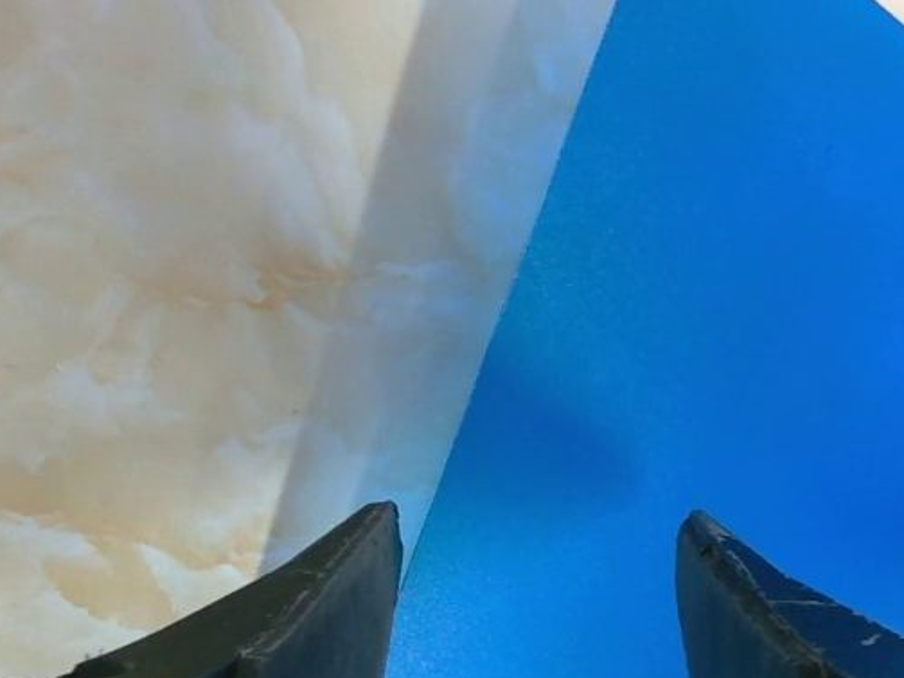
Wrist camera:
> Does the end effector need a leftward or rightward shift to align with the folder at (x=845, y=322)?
right
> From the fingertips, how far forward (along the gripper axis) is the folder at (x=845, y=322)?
7.4 centimeters
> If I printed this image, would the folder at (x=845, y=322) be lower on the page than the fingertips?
no
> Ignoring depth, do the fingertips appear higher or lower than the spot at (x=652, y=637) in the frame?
higher
